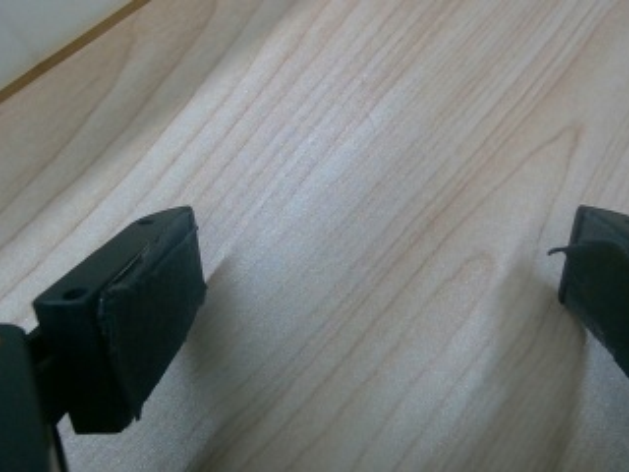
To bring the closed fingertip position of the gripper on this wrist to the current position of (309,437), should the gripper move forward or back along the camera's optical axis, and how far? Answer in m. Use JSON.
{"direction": "back", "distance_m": 0.022}

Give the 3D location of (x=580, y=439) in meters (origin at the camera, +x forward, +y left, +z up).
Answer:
(0.083, -0.055, -0.042)

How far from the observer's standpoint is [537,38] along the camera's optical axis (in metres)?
0.128

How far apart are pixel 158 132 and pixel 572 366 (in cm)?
12.0

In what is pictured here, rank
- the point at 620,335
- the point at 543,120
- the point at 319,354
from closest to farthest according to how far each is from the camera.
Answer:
the point at 620,335 → the point at 319,354 → the point at 543,120

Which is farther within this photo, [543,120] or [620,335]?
[543,120]

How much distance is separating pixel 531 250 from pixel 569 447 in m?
0.043

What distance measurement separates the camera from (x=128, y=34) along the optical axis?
0.140 metres

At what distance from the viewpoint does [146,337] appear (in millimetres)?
72

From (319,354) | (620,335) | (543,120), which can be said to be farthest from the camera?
(543,120)

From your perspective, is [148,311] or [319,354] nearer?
[148,311]

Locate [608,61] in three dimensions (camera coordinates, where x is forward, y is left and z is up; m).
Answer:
(0.122, -0.090, 0.053)

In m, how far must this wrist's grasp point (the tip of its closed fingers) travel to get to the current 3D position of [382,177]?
0.017

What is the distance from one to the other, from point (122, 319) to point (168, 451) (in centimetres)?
4.0

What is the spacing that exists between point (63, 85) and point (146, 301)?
0.309 feet

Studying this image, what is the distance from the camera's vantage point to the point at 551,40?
0.128m

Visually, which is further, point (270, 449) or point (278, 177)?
point (278, 177)

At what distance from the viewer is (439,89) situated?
12.2 cm

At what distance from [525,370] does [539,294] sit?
1.8 centimetres

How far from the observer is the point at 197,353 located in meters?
0.097

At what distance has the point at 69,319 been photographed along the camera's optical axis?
6.1 centimetres

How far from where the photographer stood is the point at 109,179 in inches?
4.62

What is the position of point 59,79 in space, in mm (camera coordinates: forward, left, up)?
(133, 75, 47)

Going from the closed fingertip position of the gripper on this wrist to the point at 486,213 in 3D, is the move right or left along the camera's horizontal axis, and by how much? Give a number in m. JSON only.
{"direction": "right", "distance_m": 0.024}

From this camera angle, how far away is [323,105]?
0.123 metres

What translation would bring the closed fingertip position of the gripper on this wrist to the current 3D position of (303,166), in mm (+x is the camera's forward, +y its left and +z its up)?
(4, 22, 21)

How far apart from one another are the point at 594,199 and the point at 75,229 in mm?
133
